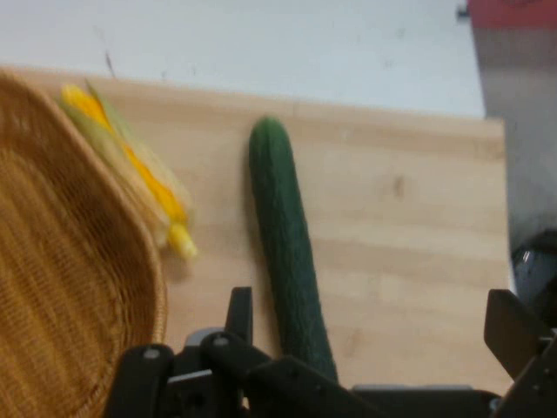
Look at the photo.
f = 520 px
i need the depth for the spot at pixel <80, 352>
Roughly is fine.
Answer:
0.42 m
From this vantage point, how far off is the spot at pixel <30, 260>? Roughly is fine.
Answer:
0.44 m
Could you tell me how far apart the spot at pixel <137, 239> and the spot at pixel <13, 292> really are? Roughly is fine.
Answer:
0.13 m
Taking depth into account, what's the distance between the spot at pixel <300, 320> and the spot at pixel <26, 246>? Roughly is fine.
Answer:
0.24 m
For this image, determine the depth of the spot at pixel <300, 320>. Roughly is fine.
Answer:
0.40 m
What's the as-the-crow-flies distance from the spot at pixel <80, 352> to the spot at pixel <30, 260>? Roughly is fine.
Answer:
0.09 m
